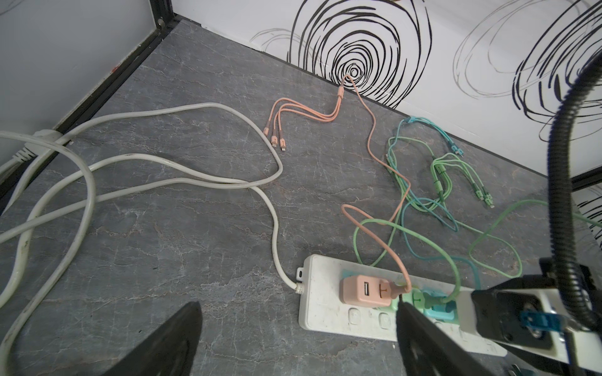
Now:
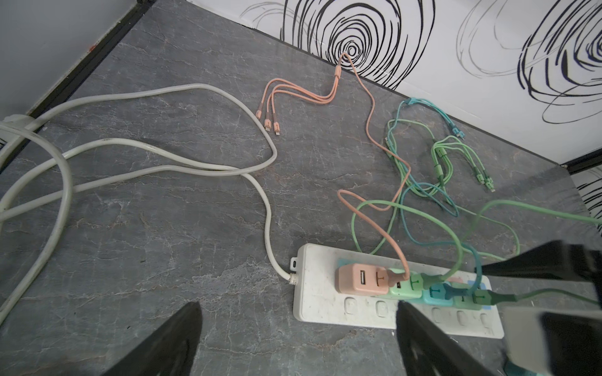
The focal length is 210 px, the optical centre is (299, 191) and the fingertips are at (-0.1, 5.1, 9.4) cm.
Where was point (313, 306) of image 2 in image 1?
[319, 315]
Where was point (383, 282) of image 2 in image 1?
[386, 294]
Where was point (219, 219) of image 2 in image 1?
[227, 229]
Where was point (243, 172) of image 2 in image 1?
[252, 185]
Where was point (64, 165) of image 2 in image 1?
[89, 176]
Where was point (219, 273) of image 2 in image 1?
[226, 282]
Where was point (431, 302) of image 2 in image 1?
[432, 315]
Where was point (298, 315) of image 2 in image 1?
[304, 323]
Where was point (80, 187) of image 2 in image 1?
[101, 197]
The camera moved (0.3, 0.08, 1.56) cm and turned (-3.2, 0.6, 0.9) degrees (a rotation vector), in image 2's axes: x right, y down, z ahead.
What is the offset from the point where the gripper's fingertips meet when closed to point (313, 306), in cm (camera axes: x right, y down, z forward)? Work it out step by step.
Same point in image 1: (319, 315)
Lens distortion: small
With the camera's turn undone = (319, 315) rotated by (3.2, -0.6, -0.9) degrees = (318, 299)
Shift in y = 299 - 306 = -7 px, too small to triangulate
Estimated depth ≈ 23.3 cm
Right of the camera ≈ 1.6 cm
Down from the camera ≈ 11.9 cm
Offset = (right, down, depth) - fingertips = (1.6, 11.9, 23.3) - (-0.1, 5.1, 9.4) = (1.7, 6.8, 13.9) cm
Between the fingers? no
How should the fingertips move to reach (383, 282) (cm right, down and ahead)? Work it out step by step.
Same point in image 1: (386, 294)
Lens distortion: small
With the camera's turn undone = (386, 294) rotated by (3.2, -0.6, -0.9) degrees = (383, 278)
Shift in y = 278 - 282 = -4 px, too small to triangulate
Estimated depth ≈ 21.6 cm
Right of the camera ≈ 8.7 cm
Down from the camera ≈ 8.8 cm
Offset = (right, down, depth) - fingertips = (8.7, 8.8, 21.6) - (-0.1, 5.1, 9.4) = (8.8, 3.7, 12.2) cm
Between the fingers? no
